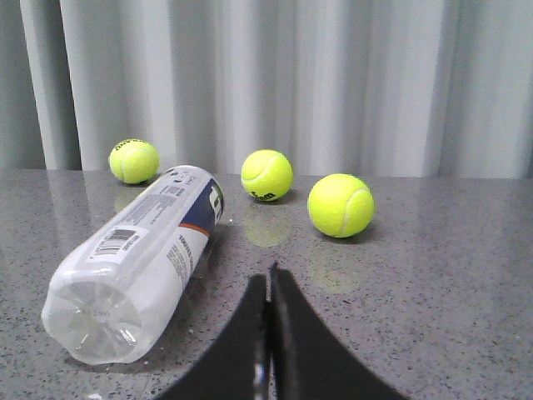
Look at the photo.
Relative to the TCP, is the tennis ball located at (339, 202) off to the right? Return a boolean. True
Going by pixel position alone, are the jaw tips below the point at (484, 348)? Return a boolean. False
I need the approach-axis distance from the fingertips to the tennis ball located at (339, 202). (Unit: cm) 27.2
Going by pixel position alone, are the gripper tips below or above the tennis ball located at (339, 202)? Below
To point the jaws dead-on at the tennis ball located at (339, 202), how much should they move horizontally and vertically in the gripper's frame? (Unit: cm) 6.8 to the right; 8.0 down
